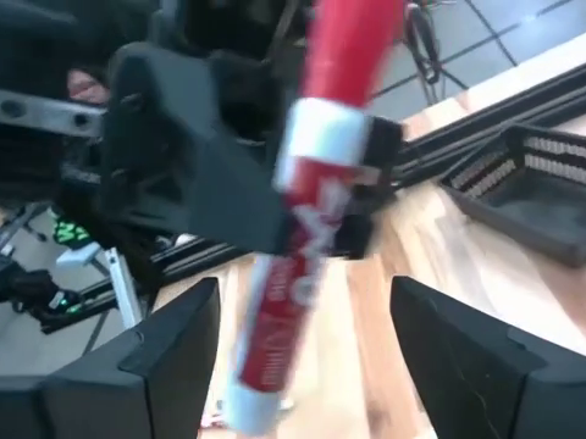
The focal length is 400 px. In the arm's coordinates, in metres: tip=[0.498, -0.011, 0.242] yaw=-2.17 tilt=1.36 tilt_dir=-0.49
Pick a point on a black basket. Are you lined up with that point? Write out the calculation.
Black basket: at (554, 187)
Spot straight below the gripper: (305, 288)
Gap right in the picture ≈ 0.198 m
Gap up in the picture ≈ 0.272 m
Picture right, in the arm's axes = (cos(yaw), sin(yaw)) = (cos(-2.17), sin(-2.17)) = (-0.564, -0.826)
Picture up, in the arm's axes = (-sin(yaw), cos(yaw)) = (0.826, -0.564)
Move = gap right × picture right + gap up × picture up = 0.198 × (-0.564, -0.826) + 0.272 × (0.826, -0.564) = (0.113, -0.317) m
Target = tip + move = (0.498, -0.011) + (0.113, -0.317) = (0.611, -0.328) m
Length of the move = √(0.113² + (-0.317)²) = 0.337 m
Lined up (within 0.02 m)? 0.337 ≥ 0.02, so no
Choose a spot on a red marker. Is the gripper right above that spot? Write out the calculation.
Red marker: at (357, 24)
Spot straight below the gripper: (305, 288)
Gap right in the picture ≈ 0.037 m
Gap up in the picture ≈ 0.013 m
Picture right, in the arm's axes = (cos(yaw), sin(yaw)) = (cos(-2.17), sin(-2.17)) = (-0.564, -0.826)
Picture up, in the arm's axes = (-sin(yaw), cos(yaw)) = (0.826, -0.564)
Move = gap right × picture right + gap up × picture up = 0.037 × (-0.564, -0.826) + 0.013 × (0.826, -0.564) = (-0.010, -0.038) m
Target = tip + move = (0.498, -0.011) + (-0.010, -0.038) = (0.488, -0.049) m
Length of the move = √((-0.010)² + (-0.038)²) = 0.039 m
Lined up (within 0.02 m)? 0.039 ≥ 0.02, so no
